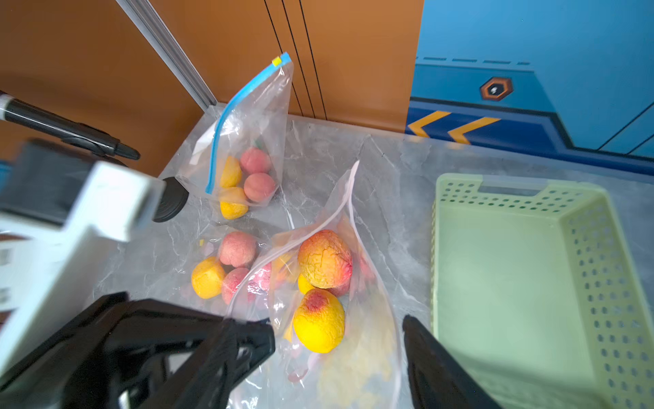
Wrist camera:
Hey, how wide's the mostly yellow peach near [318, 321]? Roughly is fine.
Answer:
6 cm
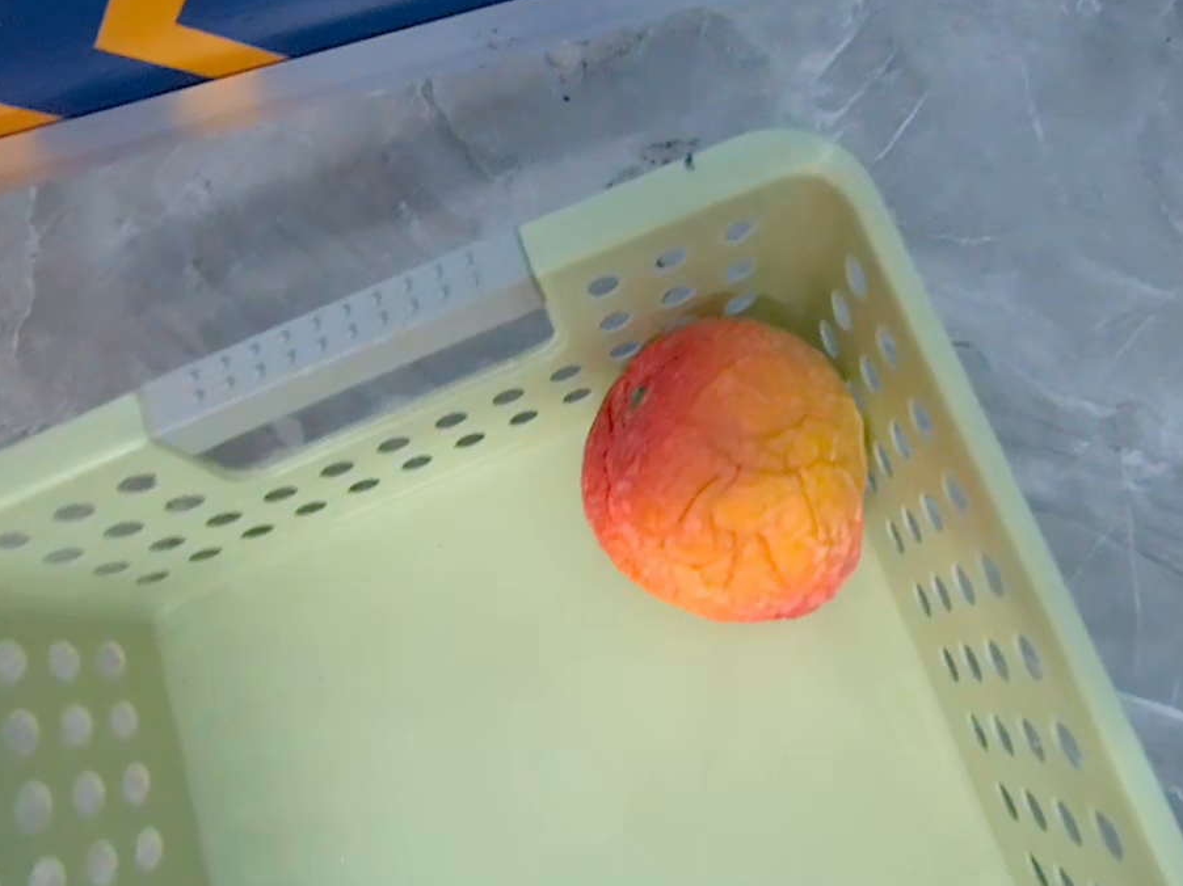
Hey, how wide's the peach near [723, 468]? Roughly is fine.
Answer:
6 cm
